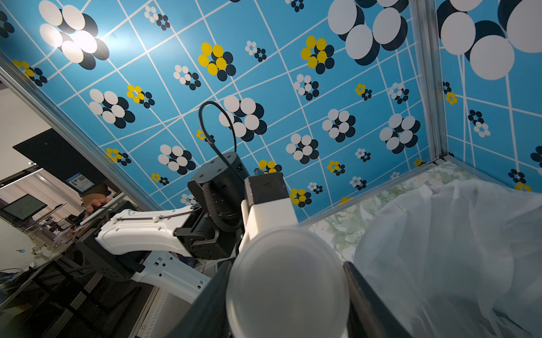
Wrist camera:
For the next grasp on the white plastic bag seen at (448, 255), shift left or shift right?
right
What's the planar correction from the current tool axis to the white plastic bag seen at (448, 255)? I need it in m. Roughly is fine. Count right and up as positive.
(0.27, -0.17)
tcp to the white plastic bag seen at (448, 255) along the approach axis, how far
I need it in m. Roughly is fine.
0.15
